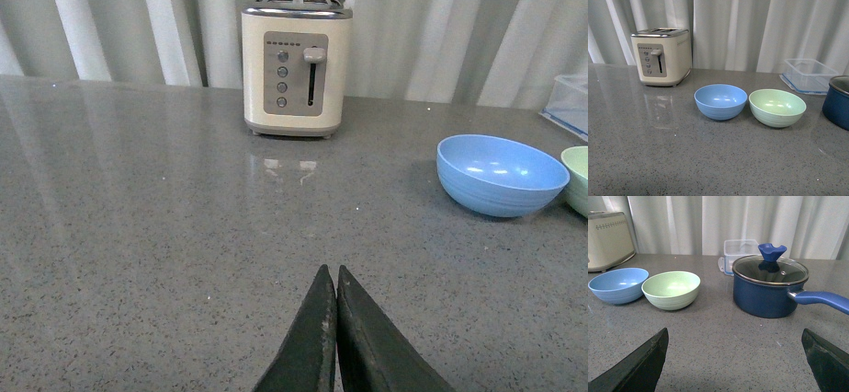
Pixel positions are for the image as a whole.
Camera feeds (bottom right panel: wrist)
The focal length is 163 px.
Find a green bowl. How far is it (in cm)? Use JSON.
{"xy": [671, 289], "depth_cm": 43.6}
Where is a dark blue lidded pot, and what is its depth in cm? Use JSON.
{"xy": [771, 286], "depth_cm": 30.6}
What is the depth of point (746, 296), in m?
0.35
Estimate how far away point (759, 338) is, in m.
0.31
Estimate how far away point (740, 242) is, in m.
0.72
